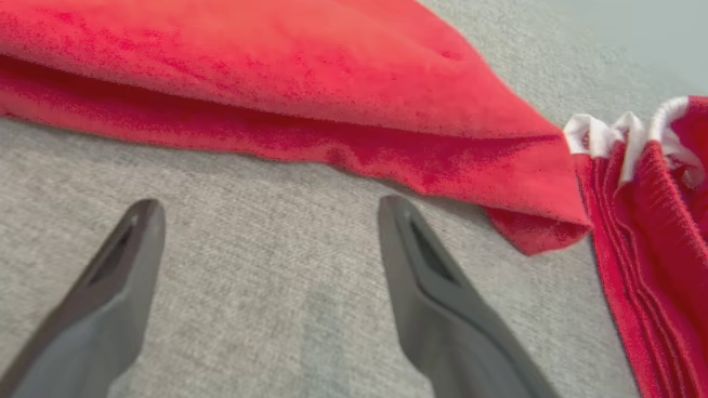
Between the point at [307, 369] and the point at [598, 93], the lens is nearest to the point at [307, 369].
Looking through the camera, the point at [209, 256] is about 4.7 in away.
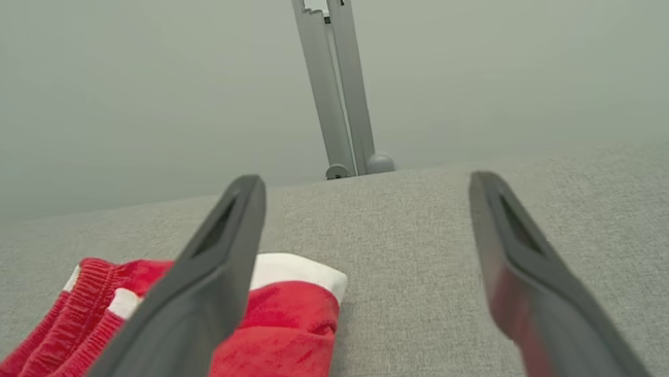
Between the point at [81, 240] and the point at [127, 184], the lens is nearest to the point at [81, 240].
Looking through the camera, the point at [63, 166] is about 32.2 in away.
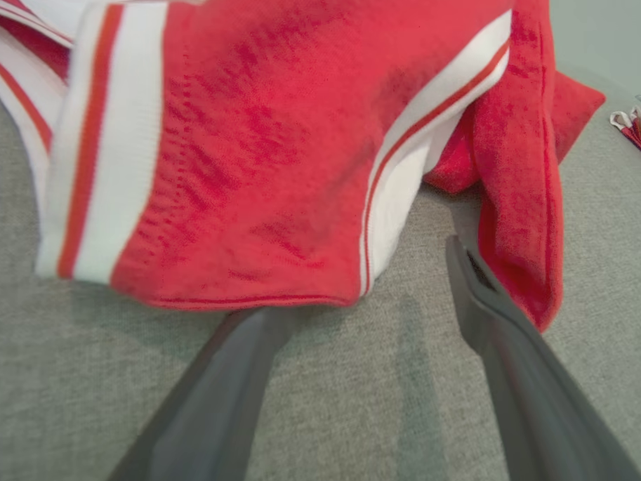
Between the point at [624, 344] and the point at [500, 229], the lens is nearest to the point at [500, 229].
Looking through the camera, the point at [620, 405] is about 4.8 in away.
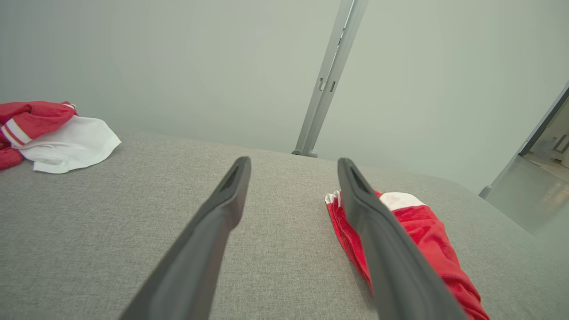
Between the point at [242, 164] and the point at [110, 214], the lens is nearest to the point at [242, 164].
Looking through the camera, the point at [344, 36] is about 25.4 in away.
